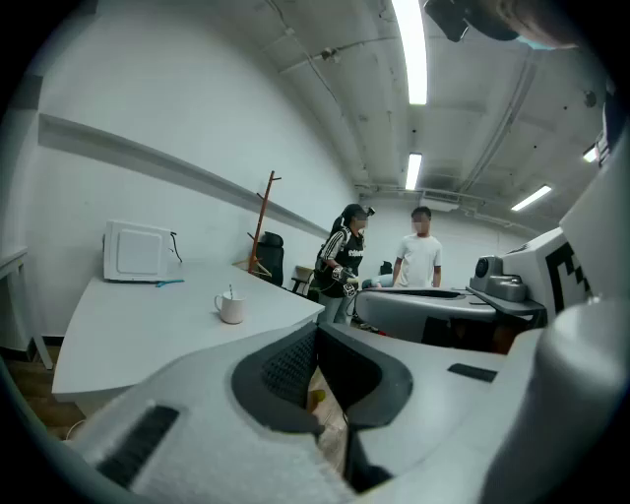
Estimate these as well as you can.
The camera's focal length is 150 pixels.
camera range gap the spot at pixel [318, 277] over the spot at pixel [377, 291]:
4.2ft
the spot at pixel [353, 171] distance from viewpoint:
11.2ft
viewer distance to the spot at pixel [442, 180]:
9.3ft
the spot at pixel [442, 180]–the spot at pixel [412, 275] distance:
11.0ft
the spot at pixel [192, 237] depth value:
3.5ft
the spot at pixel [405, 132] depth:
6.4ft
